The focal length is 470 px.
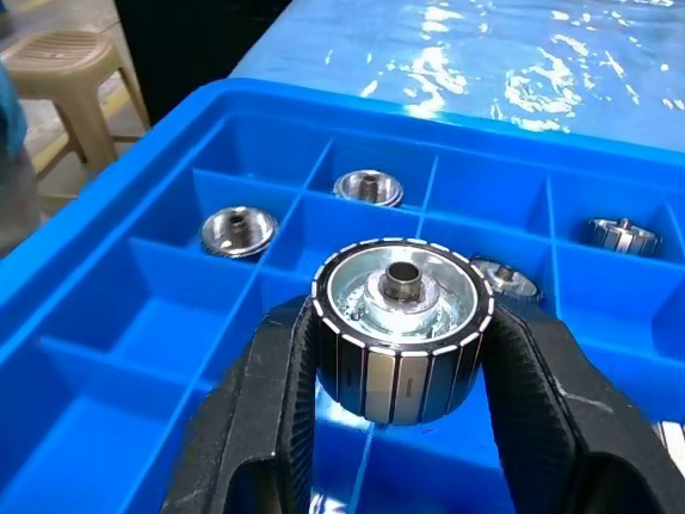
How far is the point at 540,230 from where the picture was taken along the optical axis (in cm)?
22.2

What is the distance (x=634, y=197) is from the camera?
22.4cm

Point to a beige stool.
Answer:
(66,68)

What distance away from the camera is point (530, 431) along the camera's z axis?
69 millimetres

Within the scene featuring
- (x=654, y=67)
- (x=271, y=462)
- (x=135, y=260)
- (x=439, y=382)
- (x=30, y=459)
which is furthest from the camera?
(x=654, y=67)

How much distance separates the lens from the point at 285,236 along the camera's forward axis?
20.0 centimetres

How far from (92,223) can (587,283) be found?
0.655ft

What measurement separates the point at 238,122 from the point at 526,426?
0.716 feet

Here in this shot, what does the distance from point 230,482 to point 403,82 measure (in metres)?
0.379

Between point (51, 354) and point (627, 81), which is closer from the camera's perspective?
point (51, 354)

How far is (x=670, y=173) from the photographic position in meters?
0.214

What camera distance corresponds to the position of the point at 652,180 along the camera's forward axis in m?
0.218

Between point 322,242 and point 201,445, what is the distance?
164 mm

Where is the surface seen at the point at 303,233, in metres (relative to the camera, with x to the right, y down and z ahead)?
(-0.018, -0.011, 0.219)

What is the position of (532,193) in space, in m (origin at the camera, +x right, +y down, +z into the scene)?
(0.095, -0.032, 0.236)

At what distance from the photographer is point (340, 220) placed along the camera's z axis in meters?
0.213

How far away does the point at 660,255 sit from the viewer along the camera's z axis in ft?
0.695

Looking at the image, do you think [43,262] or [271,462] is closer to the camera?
[271,462]
